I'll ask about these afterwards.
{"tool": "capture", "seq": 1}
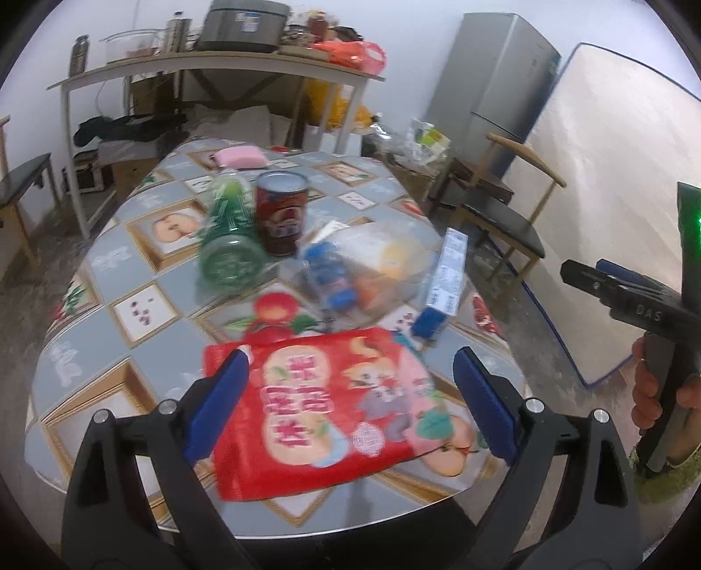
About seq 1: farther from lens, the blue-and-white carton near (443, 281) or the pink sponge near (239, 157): The pink sponge
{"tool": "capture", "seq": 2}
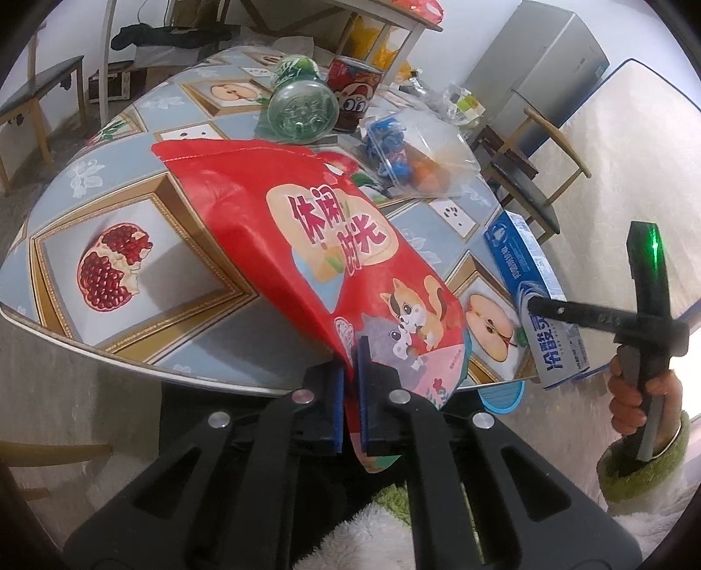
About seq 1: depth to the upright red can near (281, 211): 28.6cm
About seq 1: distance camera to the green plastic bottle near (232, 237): 23.1cm
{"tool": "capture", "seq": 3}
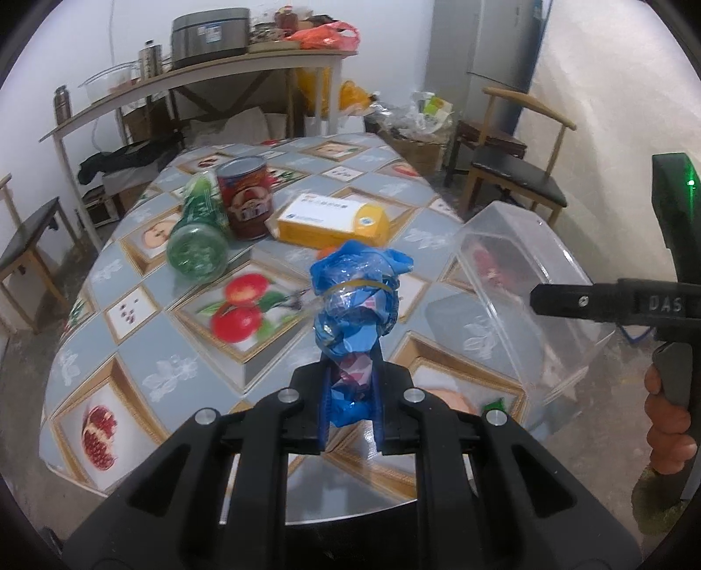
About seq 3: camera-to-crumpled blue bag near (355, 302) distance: 9.4cm
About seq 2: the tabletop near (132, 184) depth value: 14.5cm
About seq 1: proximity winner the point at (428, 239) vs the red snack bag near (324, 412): The red snack bag near (324, 412)
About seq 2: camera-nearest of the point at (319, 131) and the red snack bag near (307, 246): The red snack bag near (307, 246)
